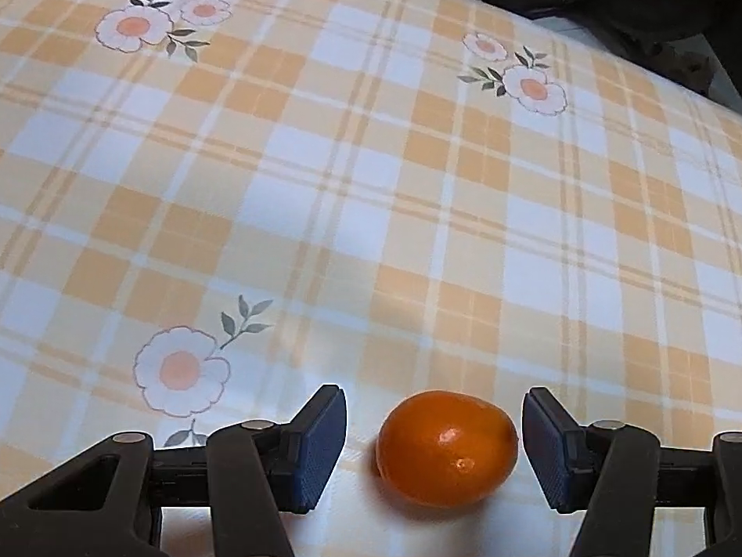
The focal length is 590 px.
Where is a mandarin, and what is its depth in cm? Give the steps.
Pixel: (445, 450)
Edge pixels: (379, 433), (513, 467)
Apparent size = √((513 − 379)² + (467 − 433)²) = 138 px
True size ≈ 3.9 cm
Depth = focal length × true size / apparent size = 590 × 3.9 / 138 = 16.7 cm
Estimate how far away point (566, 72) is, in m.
0.33
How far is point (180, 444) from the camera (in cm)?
15.9
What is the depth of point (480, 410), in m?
0.16
